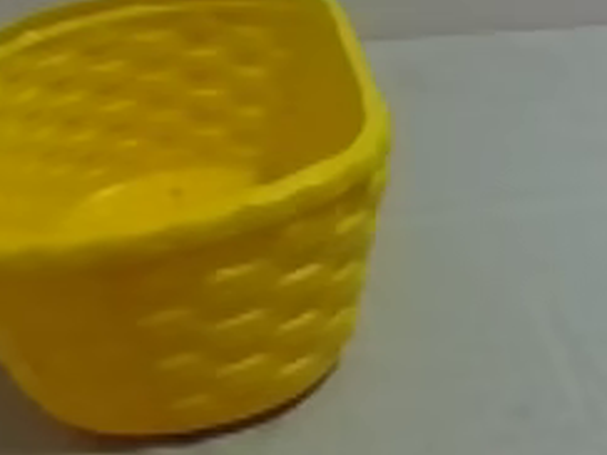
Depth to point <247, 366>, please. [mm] approximately 367 millimeters
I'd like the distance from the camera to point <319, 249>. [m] approximately 0.346 meters
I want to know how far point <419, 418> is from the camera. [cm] approximately 38.6 centimeters
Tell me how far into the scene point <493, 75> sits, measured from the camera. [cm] approximately 64.0 centimeters
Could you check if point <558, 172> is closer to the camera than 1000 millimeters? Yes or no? yes
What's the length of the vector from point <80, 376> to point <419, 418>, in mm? approximately 137 millimeters
